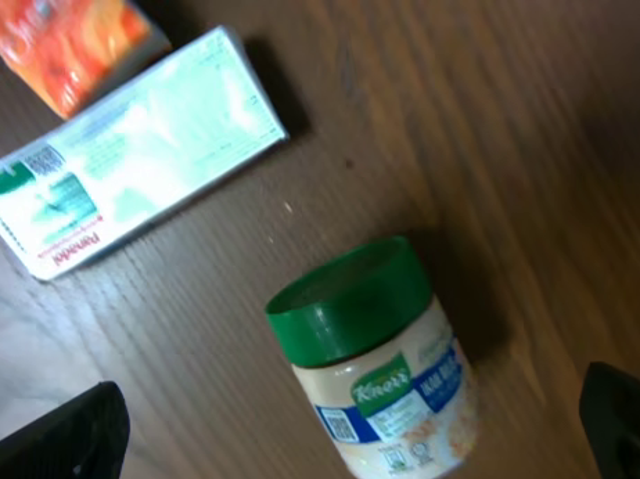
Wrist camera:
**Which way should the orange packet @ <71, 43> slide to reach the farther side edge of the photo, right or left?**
right

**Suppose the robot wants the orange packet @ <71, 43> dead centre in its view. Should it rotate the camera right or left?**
left

